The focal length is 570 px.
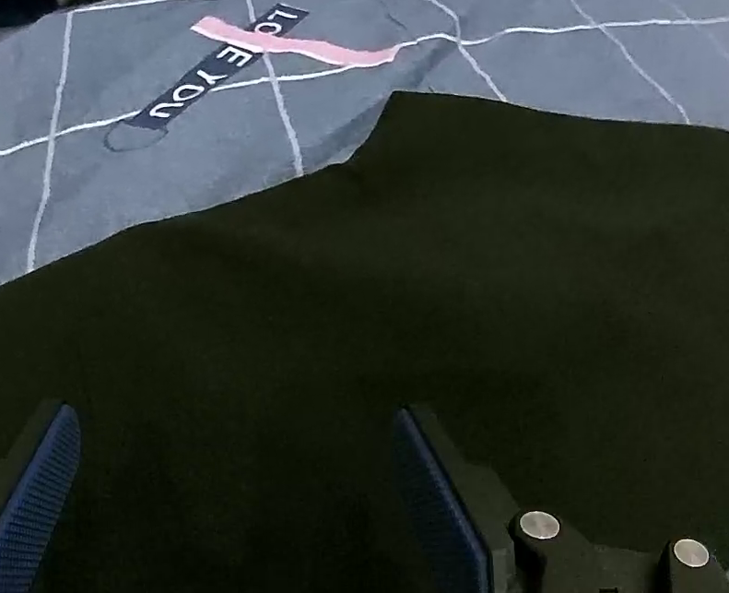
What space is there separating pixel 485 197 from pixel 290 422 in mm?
119

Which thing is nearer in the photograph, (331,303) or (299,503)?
(299,503)

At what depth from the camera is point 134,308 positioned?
6.65 inches

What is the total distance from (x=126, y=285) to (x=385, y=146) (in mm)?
123

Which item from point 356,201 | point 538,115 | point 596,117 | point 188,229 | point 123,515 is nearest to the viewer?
point 123,515

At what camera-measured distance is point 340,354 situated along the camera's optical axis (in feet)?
0.556

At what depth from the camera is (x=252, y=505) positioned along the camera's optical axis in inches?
5.50

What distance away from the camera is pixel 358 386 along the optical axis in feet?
0.539

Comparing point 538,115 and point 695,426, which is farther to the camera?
point 538,115

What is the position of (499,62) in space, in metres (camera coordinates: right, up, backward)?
(0.085, 0.133, -0.307)

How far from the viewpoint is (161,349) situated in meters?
0.163

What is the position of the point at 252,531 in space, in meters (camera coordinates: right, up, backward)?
(-0.026, -0.061, -0.136)

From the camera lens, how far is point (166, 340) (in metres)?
0.165

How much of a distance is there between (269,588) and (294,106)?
0.730ft

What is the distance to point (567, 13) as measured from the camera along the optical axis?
349mm

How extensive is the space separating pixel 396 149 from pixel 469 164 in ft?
0.103

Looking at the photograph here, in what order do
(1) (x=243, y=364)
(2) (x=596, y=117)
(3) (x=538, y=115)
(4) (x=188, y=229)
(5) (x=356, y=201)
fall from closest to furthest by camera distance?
(1) (x=243, y=364) → (4) (x=188, y=229) → (5) (x=356, y=201) → (3) (x=538, y=115) → (2) (x=596, y=117)

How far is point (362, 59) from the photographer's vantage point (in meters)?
0.299

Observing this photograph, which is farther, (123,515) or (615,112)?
(615,112)

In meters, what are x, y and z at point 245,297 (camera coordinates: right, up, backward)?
(-0.038, 0.000, -0.177)

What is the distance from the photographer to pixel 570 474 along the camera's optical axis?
158 millimetres

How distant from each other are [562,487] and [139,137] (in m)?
0.239

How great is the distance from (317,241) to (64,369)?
0.310ft
